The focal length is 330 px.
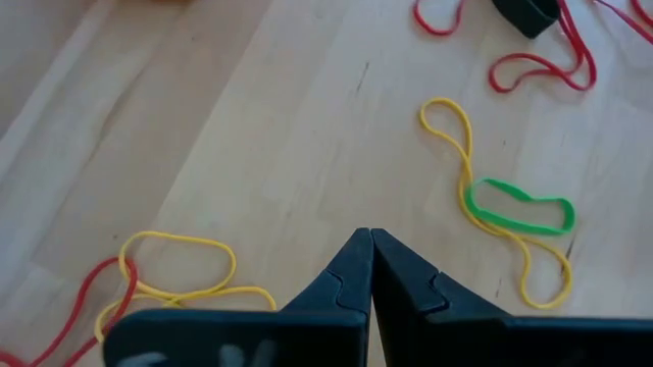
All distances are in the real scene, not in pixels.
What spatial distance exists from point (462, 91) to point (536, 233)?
0.335 ft

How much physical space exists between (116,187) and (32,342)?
85 mm

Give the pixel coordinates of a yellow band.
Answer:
(476,218)

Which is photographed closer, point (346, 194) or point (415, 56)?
point (346, 194)

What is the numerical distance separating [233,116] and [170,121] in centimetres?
3.5

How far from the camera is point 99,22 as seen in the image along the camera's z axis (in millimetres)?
196

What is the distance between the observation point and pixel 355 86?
0.208 m

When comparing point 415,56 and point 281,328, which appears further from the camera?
point 415,56

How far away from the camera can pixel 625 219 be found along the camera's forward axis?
8.46 inches

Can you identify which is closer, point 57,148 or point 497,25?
point 57,148

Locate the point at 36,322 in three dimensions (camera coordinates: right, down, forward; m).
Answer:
(-0.148, 0.068, 0.165)

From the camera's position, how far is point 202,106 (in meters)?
0.194

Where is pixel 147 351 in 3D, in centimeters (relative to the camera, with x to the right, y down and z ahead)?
(-2.0, 1.8, 3.7)

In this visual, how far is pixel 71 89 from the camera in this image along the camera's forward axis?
187 millimetres

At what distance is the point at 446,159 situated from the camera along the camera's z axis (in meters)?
0.207

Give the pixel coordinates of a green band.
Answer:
(518, 207)

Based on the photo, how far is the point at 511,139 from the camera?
21.5cm

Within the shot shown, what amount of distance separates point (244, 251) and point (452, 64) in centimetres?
17.8

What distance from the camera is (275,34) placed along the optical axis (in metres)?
0.208
